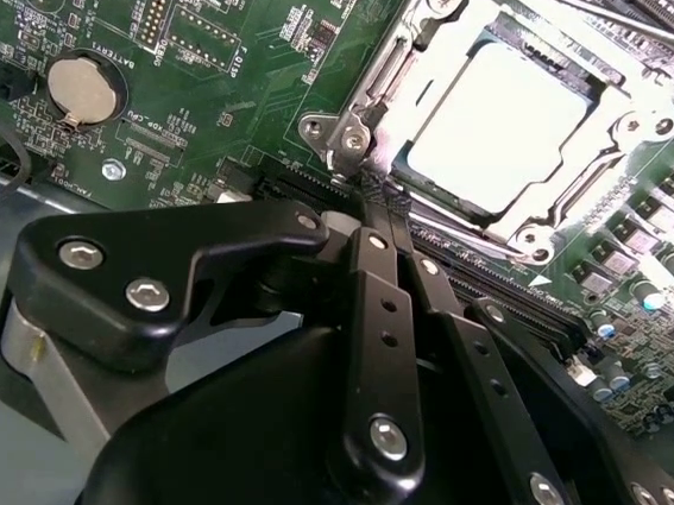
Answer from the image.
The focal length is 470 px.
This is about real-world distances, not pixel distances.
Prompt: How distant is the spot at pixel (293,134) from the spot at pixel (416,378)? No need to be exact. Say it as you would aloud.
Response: ten centimetres

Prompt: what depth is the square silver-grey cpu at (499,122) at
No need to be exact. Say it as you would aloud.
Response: fourteen centimetres

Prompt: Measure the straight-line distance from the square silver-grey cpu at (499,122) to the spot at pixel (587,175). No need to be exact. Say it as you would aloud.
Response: four centimetres

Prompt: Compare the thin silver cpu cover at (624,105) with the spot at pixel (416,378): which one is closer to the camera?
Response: the spot at pixel (416,378)

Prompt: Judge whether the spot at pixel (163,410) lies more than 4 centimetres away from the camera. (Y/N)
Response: Y

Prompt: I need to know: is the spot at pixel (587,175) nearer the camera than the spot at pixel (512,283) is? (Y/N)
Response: Y

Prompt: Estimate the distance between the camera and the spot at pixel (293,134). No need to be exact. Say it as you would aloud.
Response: fifteen centimetres

